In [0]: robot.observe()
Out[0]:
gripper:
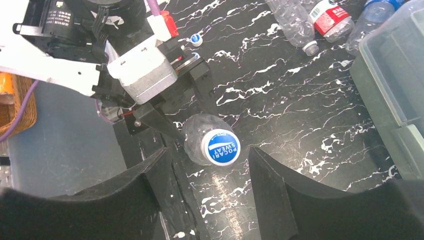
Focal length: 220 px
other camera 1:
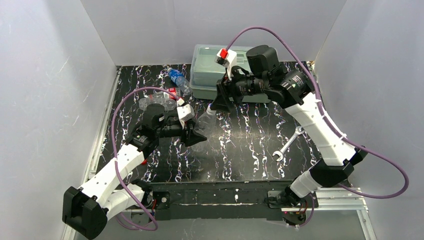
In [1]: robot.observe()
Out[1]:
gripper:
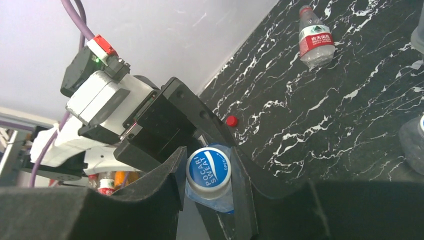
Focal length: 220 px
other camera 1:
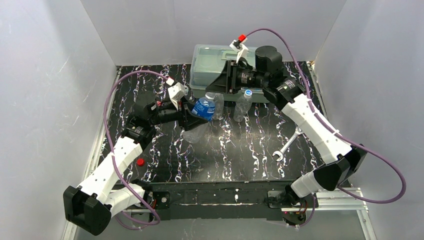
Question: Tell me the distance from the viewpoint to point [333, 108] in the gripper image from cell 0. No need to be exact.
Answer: It's 0.48 m away.

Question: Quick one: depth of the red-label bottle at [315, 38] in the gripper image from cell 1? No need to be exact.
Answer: About 0.49 m from the camera.

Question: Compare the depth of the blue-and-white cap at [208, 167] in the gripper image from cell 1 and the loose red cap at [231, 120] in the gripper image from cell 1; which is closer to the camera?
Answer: The blue-and-white cap is in front.

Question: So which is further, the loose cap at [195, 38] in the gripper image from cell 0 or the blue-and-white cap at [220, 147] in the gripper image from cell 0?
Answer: It's the loose cap.

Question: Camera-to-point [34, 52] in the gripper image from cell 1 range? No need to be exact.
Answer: It's 0.58 m away.

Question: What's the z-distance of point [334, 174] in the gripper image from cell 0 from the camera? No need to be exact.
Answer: Roughly 0.45 m.

